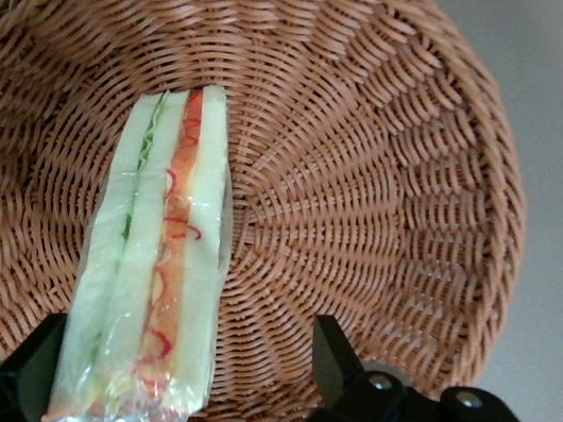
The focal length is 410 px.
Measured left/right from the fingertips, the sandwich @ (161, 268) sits 1.1 cm to the left.
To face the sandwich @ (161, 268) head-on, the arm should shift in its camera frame up.
